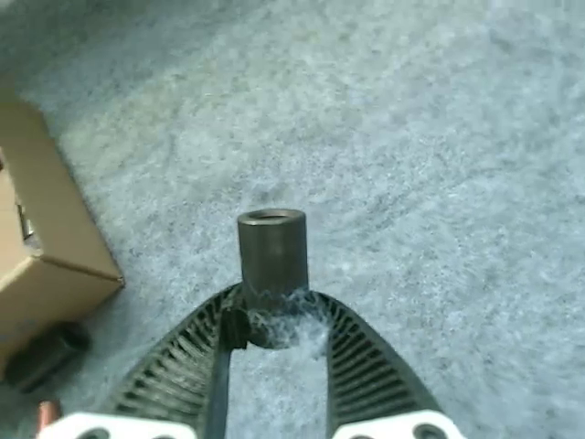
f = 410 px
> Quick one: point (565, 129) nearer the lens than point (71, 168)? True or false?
true
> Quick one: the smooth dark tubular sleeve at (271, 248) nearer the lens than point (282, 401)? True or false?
true
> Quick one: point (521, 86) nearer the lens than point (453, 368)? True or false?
false
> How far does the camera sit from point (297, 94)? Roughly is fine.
21 cm
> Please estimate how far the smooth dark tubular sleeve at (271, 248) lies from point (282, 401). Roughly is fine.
9 cm
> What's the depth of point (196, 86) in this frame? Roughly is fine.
23 cm
